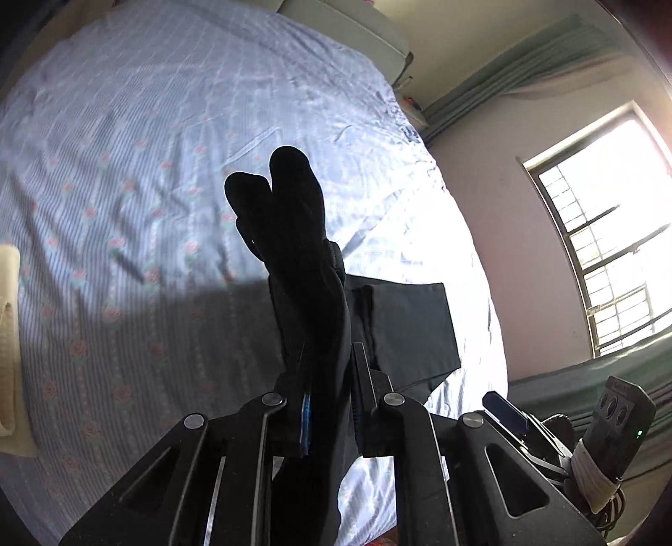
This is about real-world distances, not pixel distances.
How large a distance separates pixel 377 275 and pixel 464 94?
197.6 cm

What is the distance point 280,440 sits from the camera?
63 mm

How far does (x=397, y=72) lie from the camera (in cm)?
122.2

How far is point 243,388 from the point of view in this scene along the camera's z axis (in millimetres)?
256

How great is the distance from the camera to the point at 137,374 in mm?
198

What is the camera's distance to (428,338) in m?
0.502

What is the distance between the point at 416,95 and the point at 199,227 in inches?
89.63

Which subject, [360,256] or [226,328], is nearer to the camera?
[226,328]

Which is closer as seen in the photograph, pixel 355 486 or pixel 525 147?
pixel 355 486

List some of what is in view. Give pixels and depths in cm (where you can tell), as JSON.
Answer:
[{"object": "barred window", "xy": [609, 252]}, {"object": "pants", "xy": [294, 252], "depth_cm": 11.6}]

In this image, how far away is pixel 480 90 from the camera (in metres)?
1.277

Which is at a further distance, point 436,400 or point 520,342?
point 520,342

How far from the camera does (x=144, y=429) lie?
17.9 cm

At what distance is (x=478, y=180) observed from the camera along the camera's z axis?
1.556m

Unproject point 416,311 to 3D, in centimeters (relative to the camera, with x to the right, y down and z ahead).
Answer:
(17.3, 5.3, 50.4)

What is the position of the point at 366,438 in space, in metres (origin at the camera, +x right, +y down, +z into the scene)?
(0.010, 0.044, 0.065)

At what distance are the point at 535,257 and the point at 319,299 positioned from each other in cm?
177.4

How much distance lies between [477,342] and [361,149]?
0.638 meters
